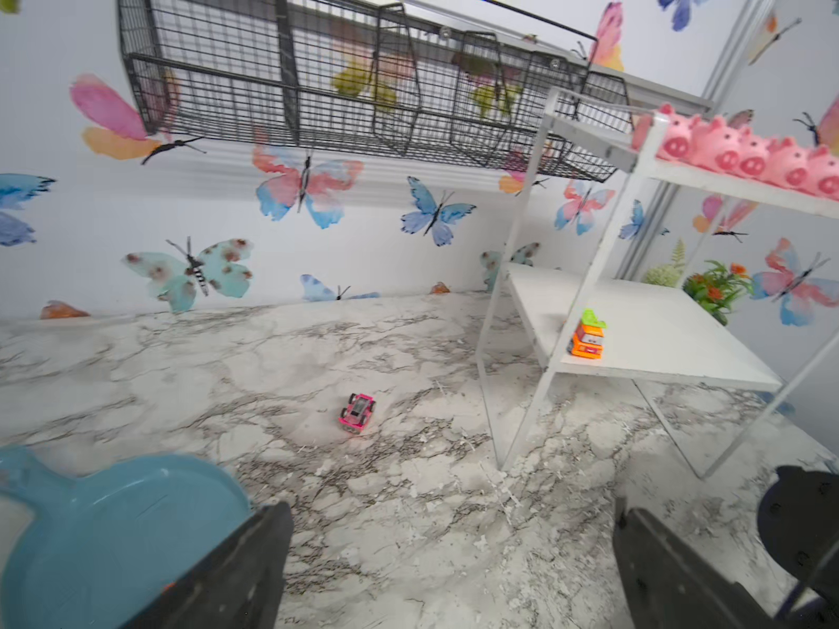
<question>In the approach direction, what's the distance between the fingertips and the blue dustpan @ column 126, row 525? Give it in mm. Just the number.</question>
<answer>131</answer>
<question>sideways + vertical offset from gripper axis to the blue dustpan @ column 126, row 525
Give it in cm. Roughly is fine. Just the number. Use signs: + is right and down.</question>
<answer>(-28, 19)</answer>
